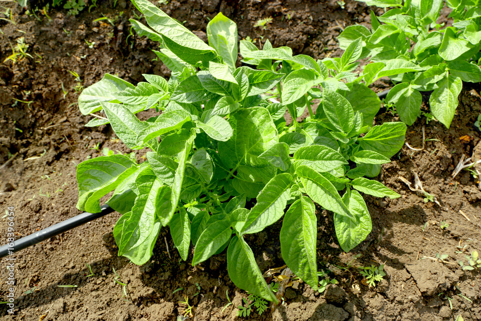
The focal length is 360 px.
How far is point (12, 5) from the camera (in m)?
0.644
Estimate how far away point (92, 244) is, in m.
0.507
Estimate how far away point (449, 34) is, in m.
0.476
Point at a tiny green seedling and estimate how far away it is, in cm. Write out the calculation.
Position in the image: (120, 282)
Opposite edges: (112, 267), (126, 296)
Size in the image = sqrt((126 - 112)^2 + (296 - 267)^2) = 32 px
Real size: about 4.3 cm
Distance = focal length * real size / size in the image = 360 * 4.3 / 32 = 48.4 cm
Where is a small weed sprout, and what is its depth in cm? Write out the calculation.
Position in the image: (249, 304)
Opposite edges: (237, 311), (266, 301)
Size in the image = sqrt((266 - 237)^2 + (311 - 301)^2) = 31 px
Real size: about 3.9 cm
Distance = focal length * real size / size in the image = 360 * 3.9 / 31 = 45.3 cm
